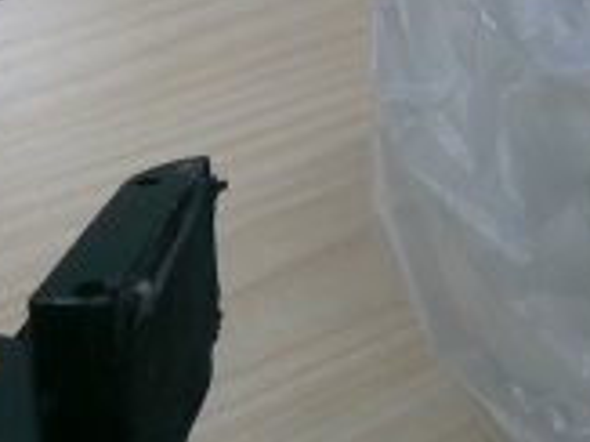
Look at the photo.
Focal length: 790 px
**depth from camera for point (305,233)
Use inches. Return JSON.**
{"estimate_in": 8.5}

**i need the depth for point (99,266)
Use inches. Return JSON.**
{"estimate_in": 3.0}

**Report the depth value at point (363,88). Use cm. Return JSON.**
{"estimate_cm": 25.3}

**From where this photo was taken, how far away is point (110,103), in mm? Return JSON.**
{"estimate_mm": 242}

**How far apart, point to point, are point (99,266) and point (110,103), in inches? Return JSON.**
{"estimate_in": 6.9}

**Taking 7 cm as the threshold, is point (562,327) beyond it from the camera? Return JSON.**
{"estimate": true}

